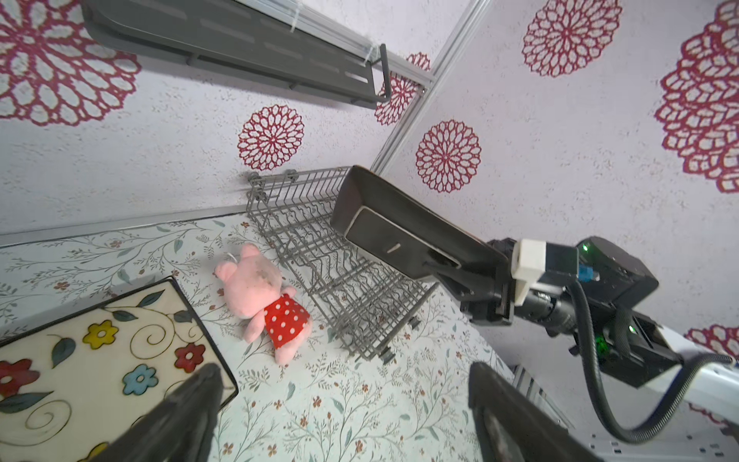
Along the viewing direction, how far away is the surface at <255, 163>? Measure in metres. Estimated at 0.642 meters.
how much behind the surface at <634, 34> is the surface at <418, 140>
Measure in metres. About 0.354 meters further away.
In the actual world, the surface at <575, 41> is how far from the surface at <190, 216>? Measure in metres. 0.946 meters or so.
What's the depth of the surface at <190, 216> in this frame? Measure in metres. 0.578 meters.
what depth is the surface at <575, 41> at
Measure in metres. I'd estimate 0.586 meters.
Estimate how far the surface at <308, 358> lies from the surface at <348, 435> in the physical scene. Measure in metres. I'd say 0.135 meters.
